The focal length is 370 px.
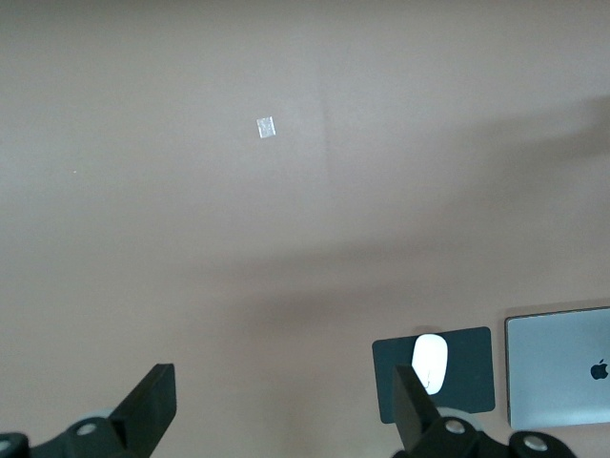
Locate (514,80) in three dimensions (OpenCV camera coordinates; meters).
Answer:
(0.321, -0.237, 0.570)

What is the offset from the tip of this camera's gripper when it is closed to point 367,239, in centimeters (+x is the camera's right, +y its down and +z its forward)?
(10.9, -5.3, 45.1)

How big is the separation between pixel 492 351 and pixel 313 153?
18.23 inches

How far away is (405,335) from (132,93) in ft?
1.981

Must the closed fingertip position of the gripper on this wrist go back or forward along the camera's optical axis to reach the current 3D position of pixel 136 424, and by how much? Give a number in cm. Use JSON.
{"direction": "back", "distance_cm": 4.7}

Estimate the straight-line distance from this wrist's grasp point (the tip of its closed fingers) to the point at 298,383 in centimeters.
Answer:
53.6

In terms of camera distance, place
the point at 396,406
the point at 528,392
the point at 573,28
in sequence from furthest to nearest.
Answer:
the point at 528,392 → the point at 573,28 → the point at 396,406

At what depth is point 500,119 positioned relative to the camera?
0.580 m

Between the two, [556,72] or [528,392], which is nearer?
[556,72]

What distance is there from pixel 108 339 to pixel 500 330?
690mm

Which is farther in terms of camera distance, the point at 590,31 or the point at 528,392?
the point at 528,392

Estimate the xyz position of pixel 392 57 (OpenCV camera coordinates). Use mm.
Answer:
(130, -270, 567)

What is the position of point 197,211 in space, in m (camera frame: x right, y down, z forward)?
(-0.183, -0.036, 0.612)

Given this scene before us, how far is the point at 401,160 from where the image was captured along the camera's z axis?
593 millimetres

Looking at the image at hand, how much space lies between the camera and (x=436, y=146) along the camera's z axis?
589 millimetres

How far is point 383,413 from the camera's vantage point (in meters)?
0.665

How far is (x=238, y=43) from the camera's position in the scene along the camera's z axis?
1.858ft

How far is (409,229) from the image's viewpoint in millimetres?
612

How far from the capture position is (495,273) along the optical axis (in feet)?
2.039

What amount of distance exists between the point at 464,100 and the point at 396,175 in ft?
0.506

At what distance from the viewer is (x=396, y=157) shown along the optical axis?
0.593 m

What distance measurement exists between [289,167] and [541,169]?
0.408 metres

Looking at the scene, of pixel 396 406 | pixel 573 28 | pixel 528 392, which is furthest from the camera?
pixel 528 392

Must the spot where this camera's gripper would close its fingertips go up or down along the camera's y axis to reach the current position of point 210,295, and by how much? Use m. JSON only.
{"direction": "down", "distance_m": 0.045}

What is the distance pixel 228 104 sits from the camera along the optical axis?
583 mm

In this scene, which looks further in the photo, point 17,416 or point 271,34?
point 17,416

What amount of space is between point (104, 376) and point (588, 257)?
86.8 centimetres
